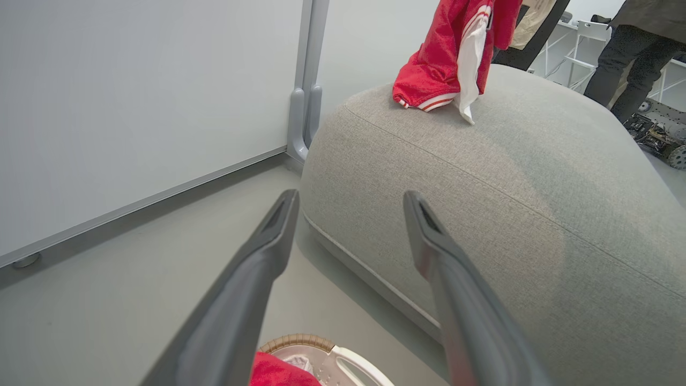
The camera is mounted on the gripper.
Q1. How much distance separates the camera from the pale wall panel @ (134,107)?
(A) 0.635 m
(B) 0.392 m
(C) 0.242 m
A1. (B) 0.392 m

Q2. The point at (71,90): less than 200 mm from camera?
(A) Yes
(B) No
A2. (B) No

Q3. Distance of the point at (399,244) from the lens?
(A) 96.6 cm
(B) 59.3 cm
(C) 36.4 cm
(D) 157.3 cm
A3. (C) 36.4 cm

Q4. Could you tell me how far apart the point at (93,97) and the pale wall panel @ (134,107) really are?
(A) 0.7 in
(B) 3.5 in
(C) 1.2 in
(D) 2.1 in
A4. (D) 2.1 in

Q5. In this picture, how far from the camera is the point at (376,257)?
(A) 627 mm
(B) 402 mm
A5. (B) 402 mm

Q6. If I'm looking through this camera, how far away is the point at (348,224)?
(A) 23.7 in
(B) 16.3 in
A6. (B) 16.3 in

